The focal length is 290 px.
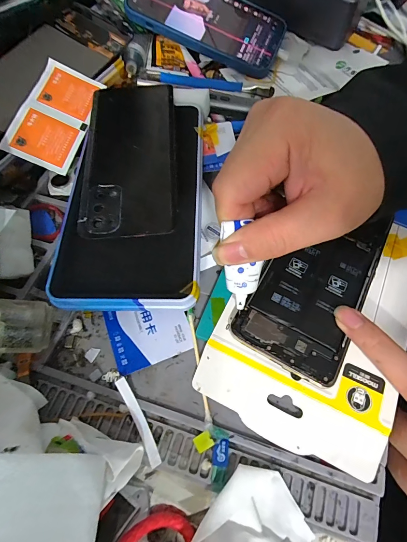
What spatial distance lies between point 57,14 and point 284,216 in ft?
1.045

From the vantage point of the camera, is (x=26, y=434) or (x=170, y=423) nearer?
(x=26, y=434)

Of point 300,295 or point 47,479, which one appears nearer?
point 47,479

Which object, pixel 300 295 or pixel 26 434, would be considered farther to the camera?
pixel 300 295

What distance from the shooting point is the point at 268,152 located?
136 mm

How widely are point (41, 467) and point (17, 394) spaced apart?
0.058 meters

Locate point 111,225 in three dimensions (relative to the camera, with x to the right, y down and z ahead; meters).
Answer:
(-0.067, -0.033, 0.216)

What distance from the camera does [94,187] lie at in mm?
230

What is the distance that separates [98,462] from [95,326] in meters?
0.089

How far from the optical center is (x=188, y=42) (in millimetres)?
308

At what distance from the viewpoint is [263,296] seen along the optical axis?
199 mm

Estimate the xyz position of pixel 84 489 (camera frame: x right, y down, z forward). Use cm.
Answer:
(-5.2, 9.5, 12.9)

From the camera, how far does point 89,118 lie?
262mm

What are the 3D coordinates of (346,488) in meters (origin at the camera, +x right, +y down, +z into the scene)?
(0.081, 0.123, 0.164)

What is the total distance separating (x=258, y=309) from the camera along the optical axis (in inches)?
7.71

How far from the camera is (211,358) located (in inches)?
7.52

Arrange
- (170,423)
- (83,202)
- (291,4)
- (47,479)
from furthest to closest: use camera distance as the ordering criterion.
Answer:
(291,4) > (83,202) > (170,423) > (47,479)

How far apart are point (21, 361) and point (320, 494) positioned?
197 millimetres

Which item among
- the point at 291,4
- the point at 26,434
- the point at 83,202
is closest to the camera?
the point at 26,434

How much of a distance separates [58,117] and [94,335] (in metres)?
0.189

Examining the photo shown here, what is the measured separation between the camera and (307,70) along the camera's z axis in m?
0.315

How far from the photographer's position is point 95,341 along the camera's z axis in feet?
0.665

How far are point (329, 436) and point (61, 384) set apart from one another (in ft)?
0.551
